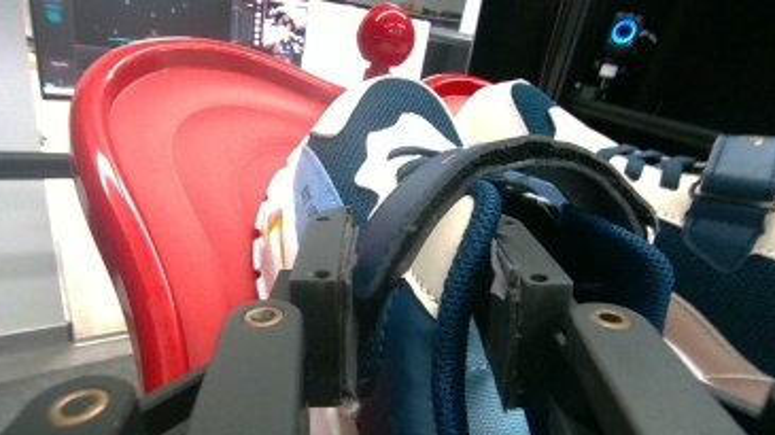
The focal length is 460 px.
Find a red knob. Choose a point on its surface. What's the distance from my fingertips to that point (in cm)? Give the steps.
Where the fingertips would meet: pixel (402, 234), depth ~ 10.8 cm
Red knob: pixel (389, 32), depth ~ 23.9 cm
Ahead = object depth - fingertip depth = 23.9 - 10.8 = 13.1 cm
Right of the fingertips ~ -0.1 cm
Down from the fingertips ~ -11.1 cm
Distance = sqrt(ahead**2 + right**2 + down**2) = sqrt(13.1**2 + (-0.1)**2 + (-11.1)**2) = 17.2 cm
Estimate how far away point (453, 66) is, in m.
1.792
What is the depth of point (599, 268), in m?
0.119
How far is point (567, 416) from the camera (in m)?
0.072
